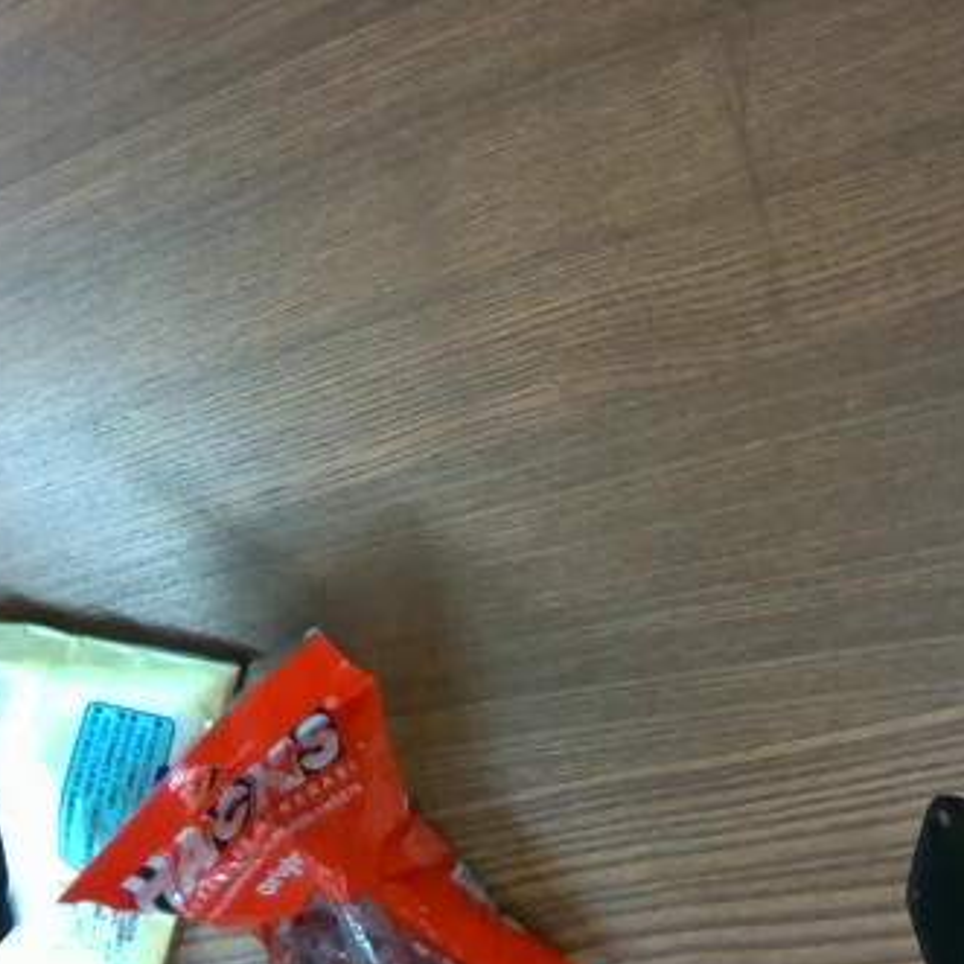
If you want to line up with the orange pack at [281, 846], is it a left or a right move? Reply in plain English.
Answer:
Horizontally, the orange pack at [281, 846] is offset from the gripper to the left.
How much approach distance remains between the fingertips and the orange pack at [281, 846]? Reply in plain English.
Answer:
Depth-wise, along the approach, the orange pack at [281, 846] lies in front of the fingers by 14.2 centimeters.
